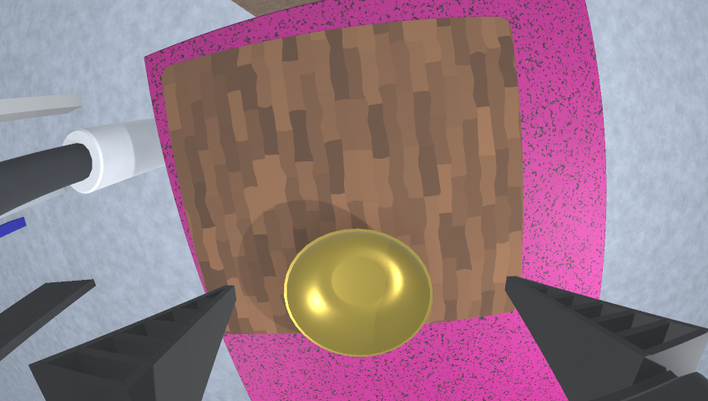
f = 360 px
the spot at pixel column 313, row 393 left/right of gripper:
Left
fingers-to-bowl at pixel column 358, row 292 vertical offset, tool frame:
147 mm down
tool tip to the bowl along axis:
282 mm
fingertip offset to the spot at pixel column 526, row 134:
195 mm to the right; 45 mm up; 263 mm forward
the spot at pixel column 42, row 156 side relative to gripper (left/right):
Left
